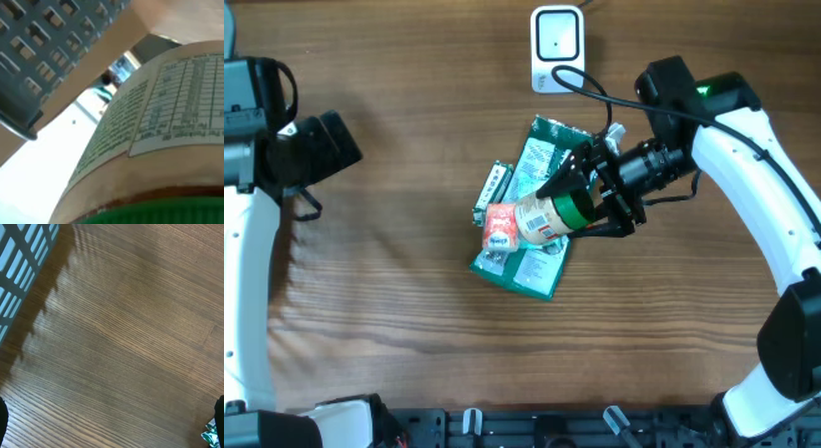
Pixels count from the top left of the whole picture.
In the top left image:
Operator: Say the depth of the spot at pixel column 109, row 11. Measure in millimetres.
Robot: 519 millimetres
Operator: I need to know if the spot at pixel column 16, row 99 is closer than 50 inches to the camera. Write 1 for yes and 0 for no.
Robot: 1
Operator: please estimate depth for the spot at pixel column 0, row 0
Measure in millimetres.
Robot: 461 millimetres
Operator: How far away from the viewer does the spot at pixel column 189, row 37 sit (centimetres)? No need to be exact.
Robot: 75 centimetres
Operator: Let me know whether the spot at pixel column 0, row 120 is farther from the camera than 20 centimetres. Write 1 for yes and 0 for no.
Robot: 1
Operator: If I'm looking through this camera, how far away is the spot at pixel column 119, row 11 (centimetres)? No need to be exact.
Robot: 53 centimetres
